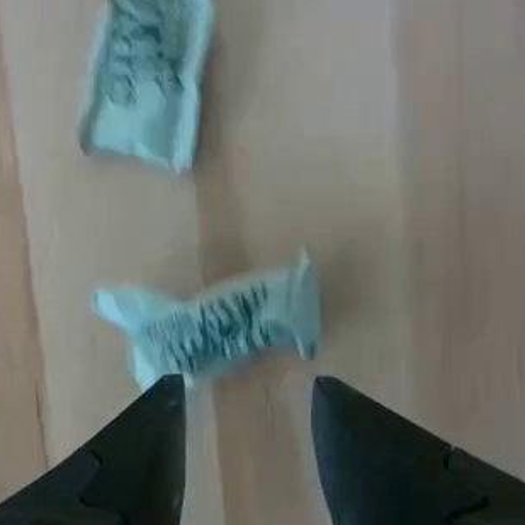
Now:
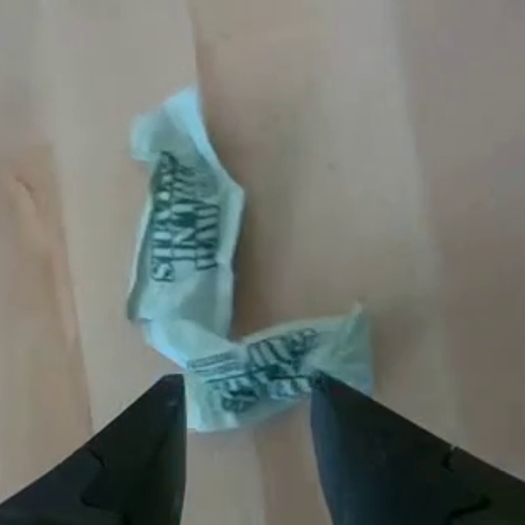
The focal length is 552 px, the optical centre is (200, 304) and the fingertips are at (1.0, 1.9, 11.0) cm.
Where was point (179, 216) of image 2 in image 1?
[141, 30]
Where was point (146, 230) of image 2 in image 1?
[105, 43]
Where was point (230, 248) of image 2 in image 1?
[196, 67]
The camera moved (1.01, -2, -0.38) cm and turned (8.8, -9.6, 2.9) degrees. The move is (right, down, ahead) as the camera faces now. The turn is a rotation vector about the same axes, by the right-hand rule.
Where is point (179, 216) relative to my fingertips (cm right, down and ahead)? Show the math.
Same point in image 1: (141, 30)
Lens distortion: small
With the camera's turn undone = (141, 30) rotated by (-8.8, 9.6, -2.9) degrees = (224, 131)
Disparity in y = 131 - 216 = -85 px
Pixels from centre = 131 - 304 = -173 px
Depth = (focal length × move down - pixels from centre × move ahead) / disparity = (552 × (-2) - (-173) × (-0.38)) / (-85) = (-1104 - 65.74) / (-85) = -1169.74 / (-85) = 13.8 cm
Right of the camera = (x - centre x) × depth / focal length = (179 - 200) × 13.8 / 552 = -0.5 cm
Down from the camera = (y - centre y) × depth / focal length = (216 - 304) × 13.8 / 552 = -2.2 cm
Offset = (right, down, depth) - fingertips = (-0.5, -2.2, 13.8) - (1.0, 1.9, 11.0) = (-1.5, -4.1, 2.8) cm
Is that point where the fingertips would close? no
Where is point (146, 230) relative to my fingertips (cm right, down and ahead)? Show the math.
Same point in image 1: (105, 43)
Lens distortion: small
With the camera's turn undone = (105, 43) rotated by (-8.8, 9.6, -2.9) degrees = (191, 146)
Disparity in y = 146 - 230 = -84 px
Pixels from centre = 146 - 304 = -158 px
Depth = (focal length × move down - pixels from centre × move ahead) / disparity = (552 × (-2) - (-158) × (-0.38)) / (-84) = (-1104 - 60.04) / (-84) = -1164.04 / (-84) = 13.9 cm
Right of the camera = (x - centre x) × depth / focal length = (146 - 200) × 13.9 / 552 = -1.4 cm
Down from the camera = (y - centre y) × depth / focal length = (230 - 304) × 13.9 / 552 = -1.9 cm
Offset = (right, down, depth) - fingertips = (-1.4, -1.9, 13.9) - (1.0, 1.9, 11.0) = (-2.4, -3.8, 2.9) cm
Is that point where the fingertips would close? no
